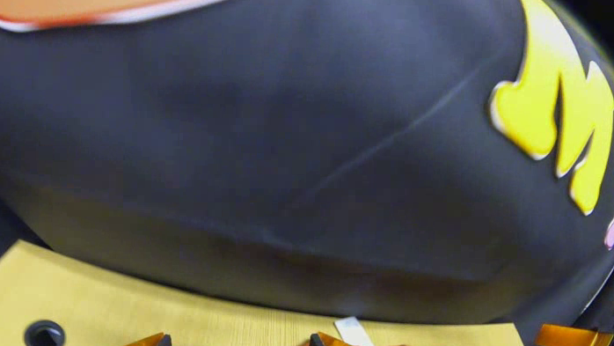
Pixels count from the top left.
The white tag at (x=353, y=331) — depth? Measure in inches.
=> Approximately 14.3 in.
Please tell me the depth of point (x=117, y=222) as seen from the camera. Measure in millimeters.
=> It's roughly 246 mm from the lens.
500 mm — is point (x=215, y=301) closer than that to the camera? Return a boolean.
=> True
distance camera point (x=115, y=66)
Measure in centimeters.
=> I'd estimate 17.1 cm.
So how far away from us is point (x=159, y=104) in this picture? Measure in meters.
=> Its depth is about 0.192 m.
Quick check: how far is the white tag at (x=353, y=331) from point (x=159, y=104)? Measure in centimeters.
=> approx 42.0 cm
